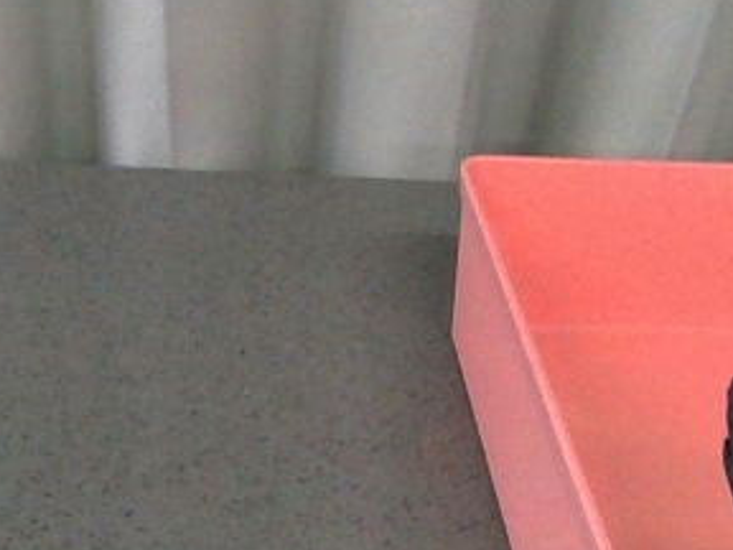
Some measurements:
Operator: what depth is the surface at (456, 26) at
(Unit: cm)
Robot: 63.8 centimeters
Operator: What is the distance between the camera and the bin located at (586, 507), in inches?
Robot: 13.1 inches
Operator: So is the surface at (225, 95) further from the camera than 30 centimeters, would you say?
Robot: yes
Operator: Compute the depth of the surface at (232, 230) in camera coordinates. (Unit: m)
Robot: 0.633 meters
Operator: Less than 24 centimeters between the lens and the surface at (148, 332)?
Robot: no
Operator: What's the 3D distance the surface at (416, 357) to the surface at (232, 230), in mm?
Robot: 153 millimeters
